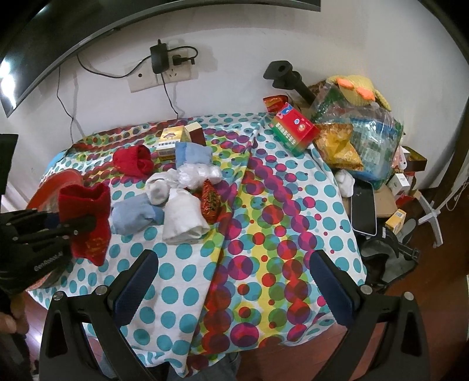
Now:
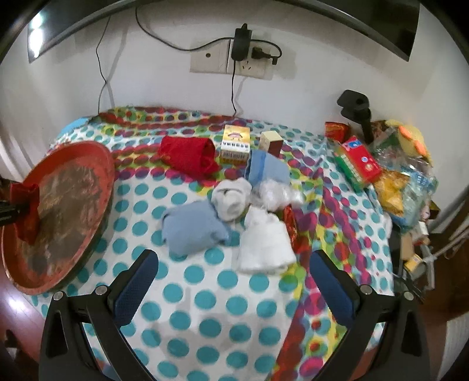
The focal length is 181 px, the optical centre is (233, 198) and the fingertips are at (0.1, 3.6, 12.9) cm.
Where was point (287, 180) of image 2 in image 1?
[209, 161]
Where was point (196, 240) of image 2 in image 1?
[131, 222]
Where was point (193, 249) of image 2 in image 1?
[132, 230]
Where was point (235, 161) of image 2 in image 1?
[170, 156]
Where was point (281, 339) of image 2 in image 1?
[199, 299]
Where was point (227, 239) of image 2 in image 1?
[155, 217]
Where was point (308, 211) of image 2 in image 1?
[232, 183]
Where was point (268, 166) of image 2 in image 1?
[189, 153]
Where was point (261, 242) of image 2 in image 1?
[170, 215]
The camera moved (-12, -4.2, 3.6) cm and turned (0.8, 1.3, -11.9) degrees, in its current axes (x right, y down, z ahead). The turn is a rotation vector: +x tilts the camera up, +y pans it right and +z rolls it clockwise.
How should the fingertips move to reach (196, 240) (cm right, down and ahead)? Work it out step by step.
Same point in image 1: (131, 222)
Lens distortion: too large to triangulate
Depth by eye ≈ 19.6 cm
Right of the camera ≈ -4.2 cm
Down from the camera ≈ 4.6 cm
From the fingertips = (right, down, depth) − fingertips = (-4.2, 4.6, 19.6) − (0.1, 3.6, 12.9) = (-4.3, 1.0, 6.7) cm
Between the fingers? no
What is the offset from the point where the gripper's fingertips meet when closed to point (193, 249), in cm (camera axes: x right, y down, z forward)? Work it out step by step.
Same point in image 1: (132, 230)
Lens distortion: too large to triangulate
Depth by eye ≈ 20.0 cm
Right of the camera ≈ -4.7 cm
Down from the camera ≈ 5.8 cm
From the fingertips = (right, down, depth) − fingertips = (-4.7, 5.8, 20.0) − (0.1, 3.6, 12.9) = (-4.8, 2.2, 7.1) cm
Between the fingers? no
